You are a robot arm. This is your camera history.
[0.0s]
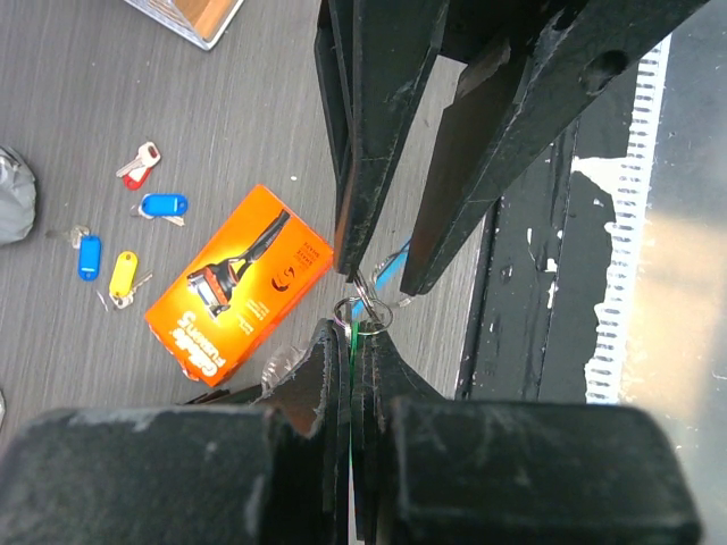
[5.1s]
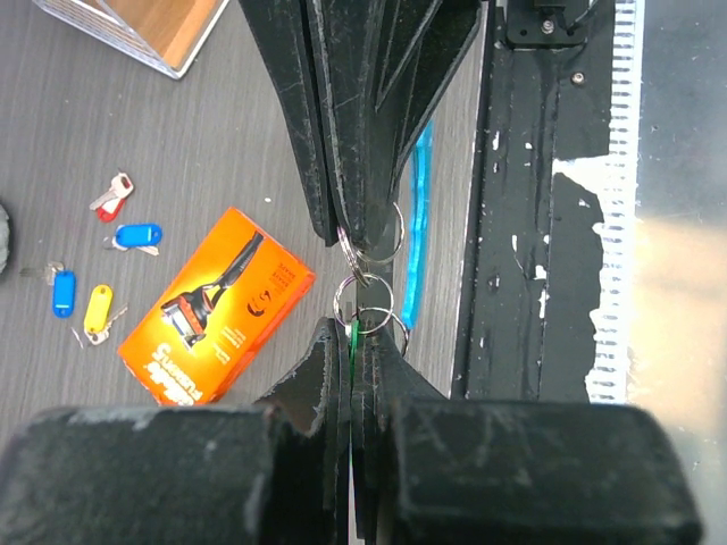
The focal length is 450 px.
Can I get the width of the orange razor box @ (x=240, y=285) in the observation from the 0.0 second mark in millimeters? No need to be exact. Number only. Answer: 103
